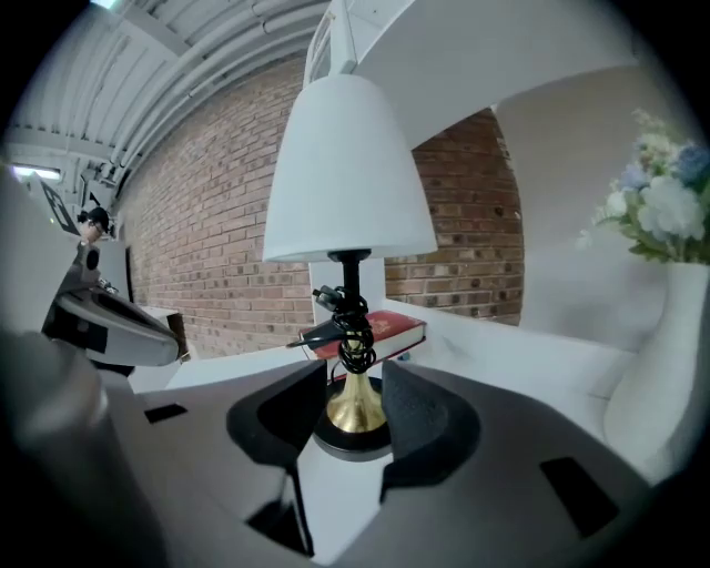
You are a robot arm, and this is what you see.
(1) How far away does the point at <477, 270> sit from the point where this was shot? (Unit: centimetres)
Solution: 59 centimetres.
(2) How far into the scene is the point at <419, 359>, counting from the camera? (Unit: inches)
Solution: The depth is 12 inches.
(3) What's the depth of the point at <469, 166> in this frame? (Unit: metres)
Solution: 0.54 metres from the camera.
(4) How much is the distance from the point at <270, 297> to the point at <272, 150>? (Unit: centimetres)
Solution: I'd say 72 centimetres.
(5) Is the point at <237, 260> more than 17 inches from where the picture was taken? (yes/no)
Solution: Yes
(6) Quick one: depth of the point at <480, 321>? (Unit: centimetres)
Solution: About 28 centimetres from the camera.
